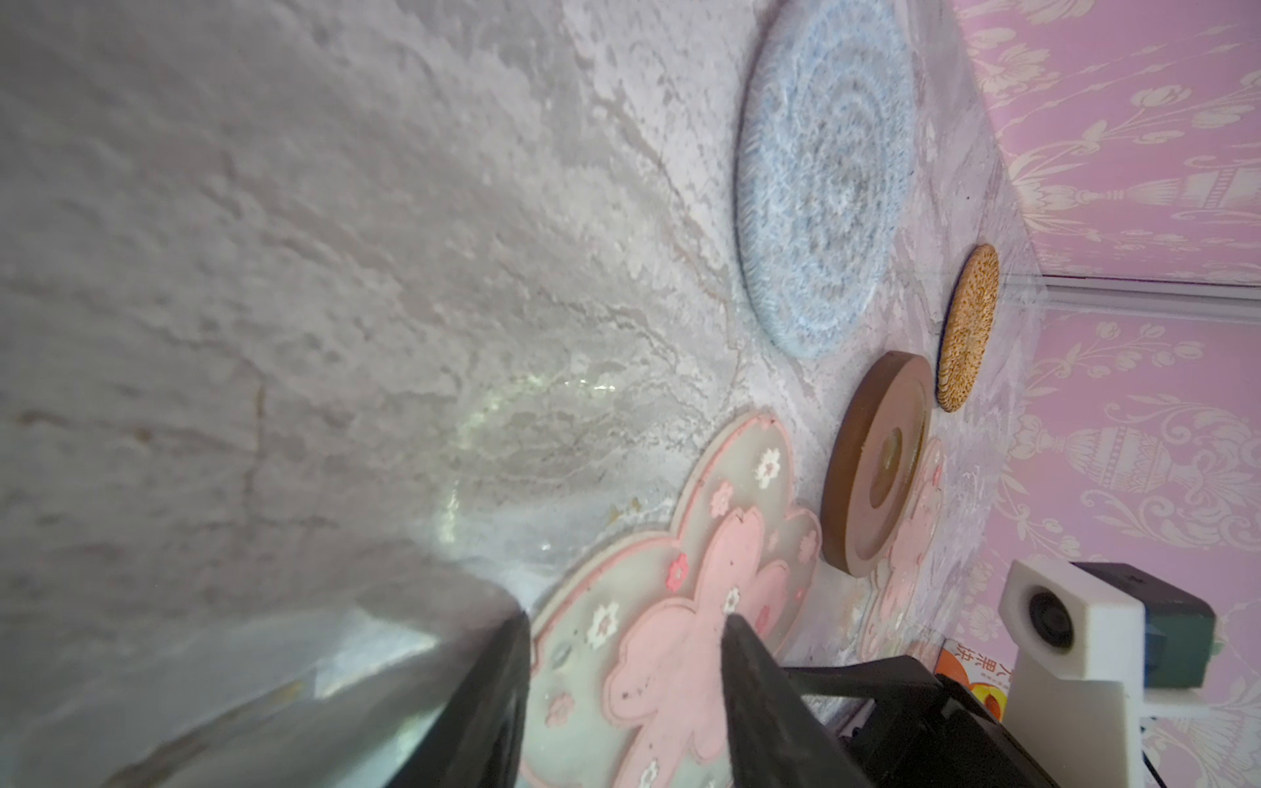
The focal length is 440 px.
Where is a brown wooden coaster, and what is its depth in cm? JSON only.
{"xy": [882, 433], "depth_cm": 20.6}
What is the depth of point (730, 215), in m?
0.116
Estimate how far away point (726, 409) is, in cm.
13.3
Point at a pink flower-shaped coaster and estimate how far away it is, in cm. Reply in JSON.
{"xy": [624, 712], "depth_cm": 12.9}
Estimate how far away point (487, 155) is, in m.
0.072
